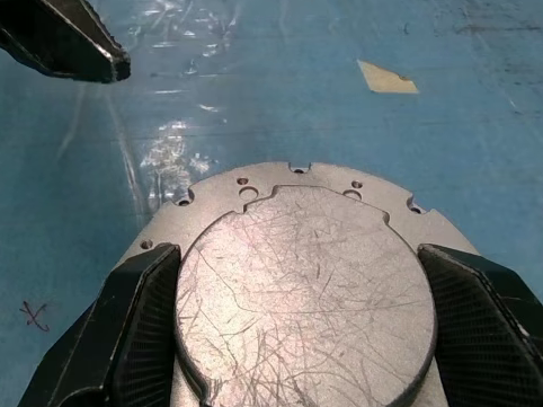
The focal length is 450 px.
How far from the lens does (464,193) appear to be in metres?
0.178

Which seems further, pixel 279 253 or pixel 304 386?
pixel 279 253

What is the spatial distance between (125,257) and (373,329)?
2.20 inches

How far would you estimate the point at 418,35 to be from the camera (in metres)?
0.258

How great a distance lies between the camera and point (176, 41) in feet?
0.761

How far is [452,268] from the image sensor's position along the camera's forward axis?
0.088m

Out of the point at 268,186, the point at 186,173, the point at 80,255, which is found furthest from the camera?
the point at 186,173

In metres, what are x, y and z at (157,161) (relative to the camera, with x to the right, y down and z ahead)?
(-0.045, -0.016, 0.174)

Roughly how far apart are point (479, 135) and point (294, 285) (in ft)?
0.494

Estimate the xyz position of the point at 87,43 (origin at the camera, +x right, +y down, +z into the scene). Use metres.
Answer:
(-0.030, -0.026, 0.072)

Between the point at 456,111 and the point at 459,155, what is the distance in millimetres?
31

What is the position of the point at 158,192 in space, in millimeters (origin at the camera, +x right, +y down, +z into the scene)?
(-42, -4, 164)

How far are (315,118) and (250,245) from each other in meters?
0.117

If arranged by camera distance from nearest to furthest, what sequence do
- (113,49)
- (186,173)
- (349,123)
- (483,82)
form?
(113,49)
(186,173)
(349,123)
(483,82)

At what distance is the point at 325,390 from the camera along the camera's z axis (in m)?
0.074

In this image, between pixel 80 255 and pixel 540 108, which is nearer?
pixel 80 255

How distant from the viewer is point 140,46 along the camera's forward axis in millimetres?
226

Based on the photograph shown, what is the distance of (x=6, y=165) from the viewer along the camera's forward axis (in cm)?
16.6

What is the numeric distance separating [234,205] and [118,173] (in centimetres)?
7.6

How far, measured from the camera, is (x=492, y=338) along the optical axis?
7.2 cm

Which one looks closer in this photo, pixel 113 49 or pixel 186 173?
pixel 113 49

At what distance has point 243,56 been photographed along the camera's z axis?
22.7 cm

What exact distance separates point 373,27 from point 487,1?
0.092 m
